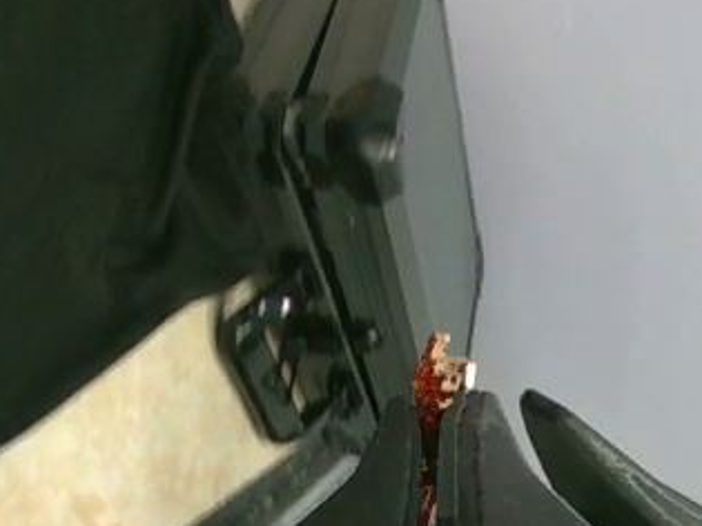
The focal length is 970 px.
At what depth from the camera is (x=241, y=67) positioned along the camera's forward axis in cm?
55.1

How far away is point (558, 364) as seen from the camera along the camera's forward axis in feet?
2.678

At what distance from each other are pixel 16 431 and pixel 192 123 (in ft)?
0.606

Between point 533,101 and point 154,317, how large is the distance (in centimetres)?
44.4

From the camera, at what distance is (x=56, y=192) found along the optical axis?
414 millimetres

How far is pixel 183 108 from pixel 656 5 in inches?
17.49

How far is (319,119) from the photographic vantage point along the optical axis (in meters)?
0.509

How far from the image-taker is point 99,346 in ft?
1.442

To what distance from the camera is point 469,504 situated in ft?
0.324

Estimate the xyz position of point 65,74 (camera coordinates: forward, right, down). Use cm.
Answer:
(41.9, -11.8, -7.9)

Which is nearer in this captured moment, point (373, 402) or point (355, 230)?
point (355, 230)

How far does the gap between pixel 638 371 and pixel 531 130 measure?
0.223 m

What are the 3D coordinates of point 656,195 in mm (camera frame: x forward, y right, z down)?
(778, 253, -56)

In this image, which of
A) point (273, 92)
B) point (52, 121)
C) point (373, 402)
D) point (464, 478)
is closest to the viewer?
point (464, 478)

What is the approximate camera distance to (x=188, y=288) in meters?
0.493

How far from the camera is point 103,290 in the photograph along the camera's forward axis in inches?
17.45

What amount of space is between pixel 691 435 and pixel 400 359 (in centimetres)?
30.9

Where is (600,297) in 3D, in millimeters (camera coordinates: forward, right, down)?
(800, 212, 29)

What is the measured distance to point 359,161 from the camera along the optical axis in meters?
0.507

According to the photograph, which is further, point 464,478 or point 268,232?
point 268,232

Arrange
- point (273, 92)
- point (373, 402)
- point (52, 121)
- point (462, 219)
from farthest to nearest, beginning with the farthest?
point (462, 219)
point (373, 402)
point (273, 92)
point (52, 121)

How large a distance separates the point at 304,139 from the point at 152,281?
11.1cm

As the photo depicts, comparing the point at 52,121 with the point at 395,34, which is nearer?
the point at 52,121
